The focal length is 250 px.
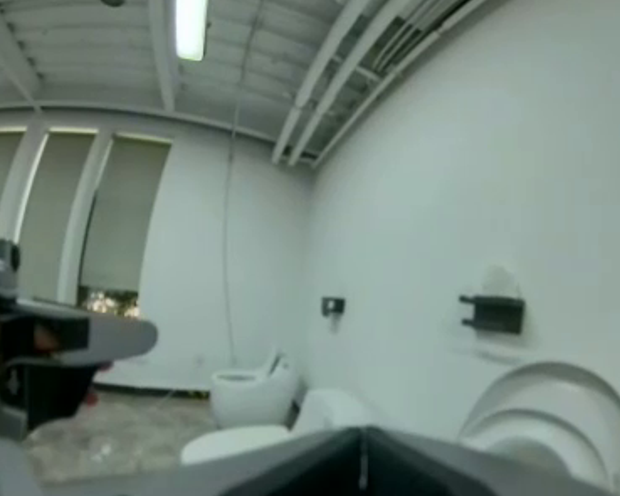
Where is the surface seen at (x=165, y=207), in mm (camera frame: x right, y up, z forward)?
(-1400, 425, 2441)

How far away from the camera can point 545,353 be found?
0.414 meters

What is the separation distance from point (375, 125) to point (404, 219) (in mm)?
933

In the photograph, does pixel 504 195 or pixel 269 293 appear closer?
pixel 504 195

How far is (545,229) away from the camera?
0.504 metres

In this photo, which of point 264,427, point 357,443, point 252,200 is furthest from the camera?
point 252,200

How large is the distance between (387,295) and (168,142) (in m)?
2.707

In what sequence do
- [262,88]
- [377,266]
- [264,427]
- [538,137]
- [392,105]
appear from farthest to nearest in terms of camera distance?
[262,88] > [392,105] > [377,266] > [264,427] > [538,137]

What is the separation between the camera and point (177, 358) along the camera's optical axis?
2183 mm

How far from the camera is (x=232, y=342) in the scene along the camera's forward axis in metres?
2.353

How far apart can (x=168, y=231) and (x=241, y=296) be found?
3.074 ft

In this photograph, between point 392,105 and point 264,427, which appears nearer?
point 264,427

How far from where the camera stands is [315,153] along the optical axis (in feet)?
9.234

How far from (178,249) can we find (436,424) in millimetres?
2490

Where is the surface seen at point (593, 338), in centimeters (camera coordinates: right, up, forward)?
(61.3, -16.5, 31.4)

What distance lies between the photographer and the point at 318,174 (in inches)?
112.83

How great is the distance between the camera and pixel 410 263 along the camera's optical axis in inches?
40.84

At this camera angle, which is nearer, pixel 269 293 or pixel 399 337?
pixel 399 337

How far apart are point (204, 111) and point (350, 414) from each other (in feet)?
9.510

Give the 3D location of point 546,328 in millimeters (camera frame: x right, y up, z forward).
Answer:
(579, -173, 432)

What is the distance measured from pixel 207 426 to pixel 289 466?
2.199 metres

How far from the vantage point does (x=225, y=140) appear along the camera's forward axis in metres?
2.748

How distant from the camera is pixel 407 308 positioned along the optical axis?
983 mm
